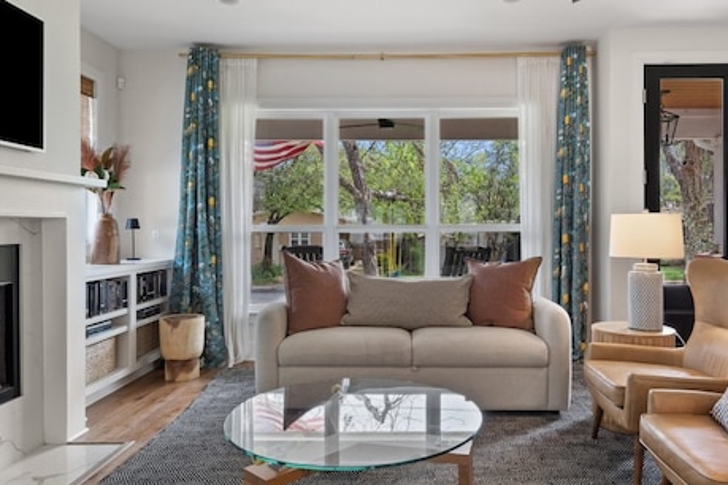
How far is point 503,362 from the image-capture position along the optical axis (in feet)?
10.3

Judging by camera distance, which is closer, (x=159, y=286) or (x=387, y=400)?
(x=387, y=400)

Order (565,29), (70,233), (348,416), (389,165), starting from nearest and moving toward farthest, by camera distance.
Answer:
(348,416)
(70,233)
(565,29)
(389,165)

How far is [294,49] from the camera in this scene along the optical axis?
4.58 m

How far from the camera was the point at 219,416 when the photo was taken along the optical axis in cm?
330

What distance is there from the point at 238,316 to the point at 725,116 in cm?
417

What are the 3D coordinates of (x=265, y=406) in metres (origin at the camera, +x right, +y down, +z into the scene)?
(-0.41, 0.69, 2.38)

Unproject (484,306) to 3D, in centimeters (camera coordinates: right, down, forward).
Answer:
(78, 41, 352)

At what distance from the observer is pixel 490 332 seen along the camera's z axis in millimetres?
3315

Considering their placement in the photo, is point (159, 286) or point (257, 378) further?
point (159, 286)

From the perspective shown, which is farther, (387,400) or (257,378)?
(257,378)

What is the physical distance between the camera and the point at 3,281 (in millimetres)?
2725

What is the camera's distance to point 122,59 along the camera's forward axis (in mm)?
4718

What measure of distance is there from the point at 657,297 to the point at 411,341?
1440 millimetres

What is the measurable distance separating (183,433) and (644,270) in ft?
9.02

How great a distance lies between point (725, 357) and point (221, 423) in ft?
8.47

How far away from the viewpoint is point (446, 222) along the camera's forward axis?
15.5 feet

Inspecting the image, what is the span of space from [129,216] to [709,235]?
469cm

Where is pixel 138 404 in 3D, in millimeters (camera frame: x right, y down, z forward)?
(-1388, 1005, 3569)

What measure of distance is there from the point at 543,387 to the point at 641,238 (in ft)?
3.44

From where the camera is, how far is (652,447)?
1946 millimetres

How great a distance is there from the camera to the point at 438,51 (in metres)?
4.53

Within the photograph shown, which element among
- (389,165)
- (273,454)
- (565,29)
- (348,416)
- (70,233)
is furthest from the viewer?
(389,165)
